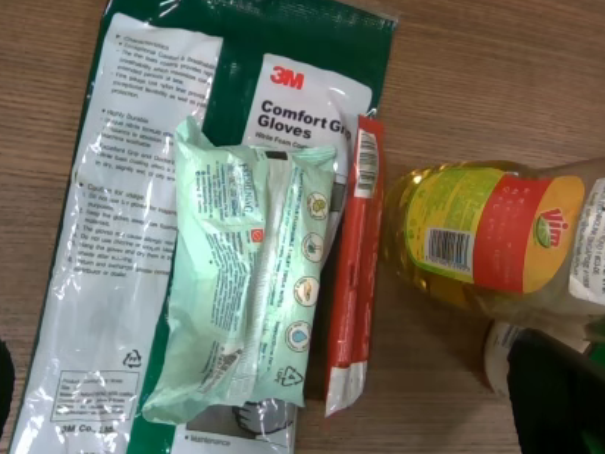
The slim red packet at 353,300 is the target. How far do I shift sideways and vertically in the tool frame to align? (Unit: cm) 4.5 cm to the right, 7.7 cm down.
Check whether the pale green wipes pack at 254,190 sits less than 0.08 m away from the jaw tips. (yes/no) No.
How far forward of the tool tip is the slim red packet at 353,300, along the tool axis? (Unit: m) 0.114 m.
